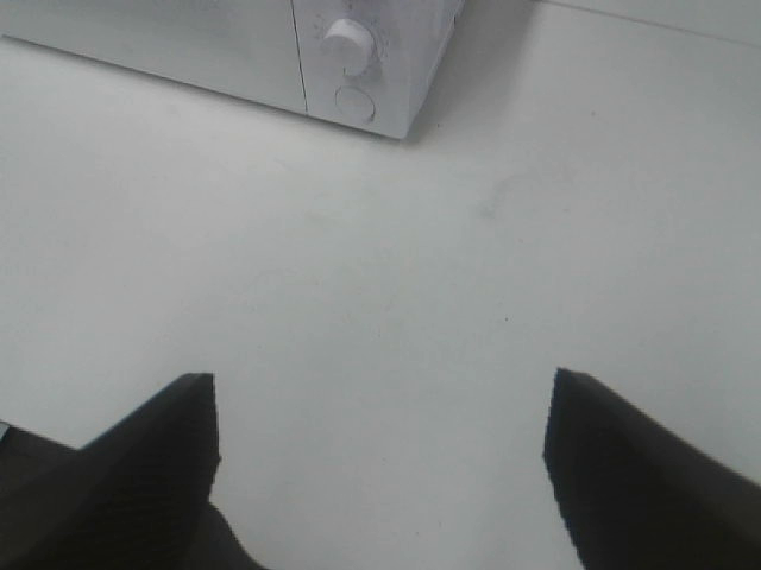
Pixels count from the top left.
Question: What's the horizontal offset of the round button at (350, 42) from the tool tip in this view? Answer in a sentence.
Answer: The arm's lateral step to align the jaws with the round button at (350, 42) is 14 millimeters left.

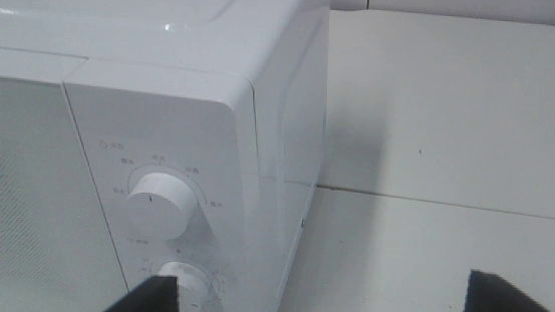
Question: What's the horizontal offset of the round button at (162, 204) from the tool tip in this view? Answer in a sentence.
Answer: The arm's lateral step to align the jaws with the round button at (162, 204) is 85 millimeters left.

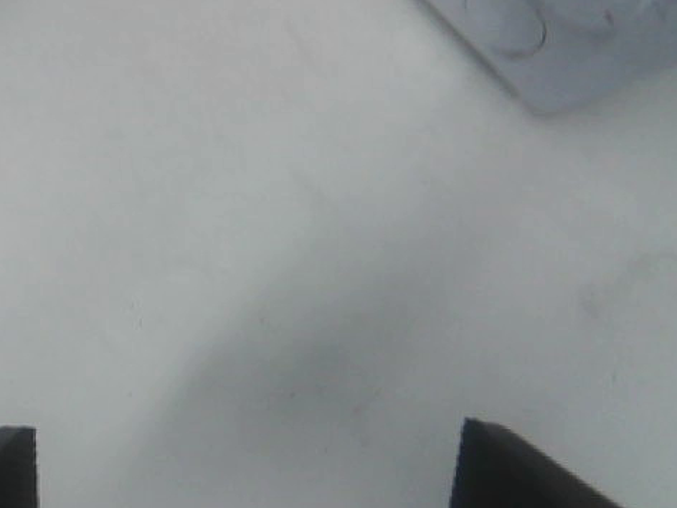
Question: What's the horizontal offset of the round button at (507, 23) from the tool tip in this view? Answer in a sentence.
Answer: The arm's lateral step to align the jaws with the round button at (507, 23) is 101 millimeters right.

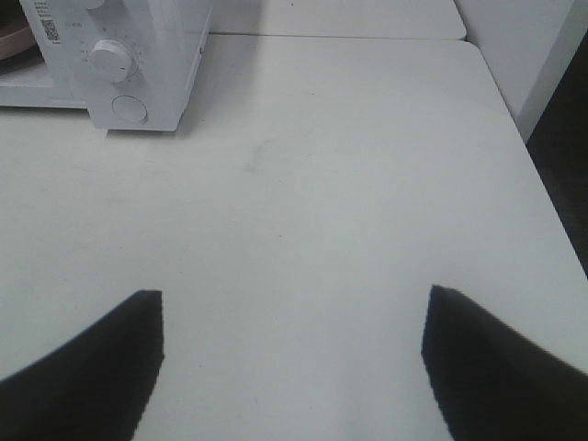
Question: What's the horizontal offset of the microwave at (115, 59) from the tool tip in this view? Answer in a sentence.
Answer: The arm's lateral step to align the jaws with the microwave at (115, 59) is 160 millimeters left.

